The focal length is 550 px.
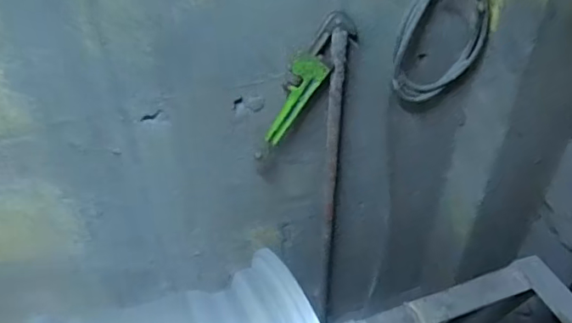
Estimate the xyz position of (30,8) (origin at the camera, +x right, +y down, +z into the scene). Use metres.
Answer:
(-0.308, -0.185, 0.666)

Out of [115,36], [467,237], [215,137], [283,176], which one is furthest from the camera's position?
[467,237]

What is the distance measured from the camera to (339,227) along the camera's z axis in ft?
3.800

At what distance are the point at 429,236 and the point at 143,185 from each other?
2.109ft

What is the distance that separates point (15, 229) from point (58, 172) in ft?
0.437

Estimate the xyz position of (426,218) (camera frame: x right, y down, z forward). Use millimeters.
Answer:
(305, 124, 1199)

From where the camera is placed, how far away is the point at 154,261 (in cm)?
101.9

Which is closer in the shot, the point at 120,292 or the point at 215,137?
the point at 215,137

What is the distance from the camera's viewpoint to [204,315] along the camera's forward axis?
0.522 m

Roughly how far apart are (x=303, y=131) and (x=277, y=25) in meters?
0.192

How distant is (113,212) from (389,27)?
1.760 ft

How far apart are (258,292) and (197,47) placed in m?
0.389

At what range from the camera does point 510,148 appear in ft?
3.224

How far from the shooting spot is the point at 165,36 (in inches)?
29.55

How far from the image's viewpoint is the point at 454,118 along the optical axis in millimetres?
1039

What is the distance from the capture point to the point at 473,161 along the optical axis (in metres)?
1.055

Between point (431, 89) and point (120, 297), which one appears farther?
point (120, 297)

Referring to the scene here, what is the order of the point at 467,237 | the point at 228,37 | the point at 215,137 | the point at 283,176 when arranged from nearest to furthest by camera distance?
1. the point at 228,37
2. the point at 215,137
3. the point at 283,176
4. the point at 467,237

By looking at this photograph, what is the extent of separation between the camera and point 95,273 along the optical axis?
3.228ft

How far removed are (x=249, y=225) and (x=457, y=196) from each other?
0.426 m

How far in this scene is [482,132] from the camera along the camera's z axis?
100.7 centimetres

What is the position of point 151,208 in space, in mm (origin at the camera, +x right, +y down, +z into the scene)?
(-230, 81, 945)

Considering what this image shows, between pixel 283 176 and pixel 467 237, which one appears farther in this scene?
pixel 467 237
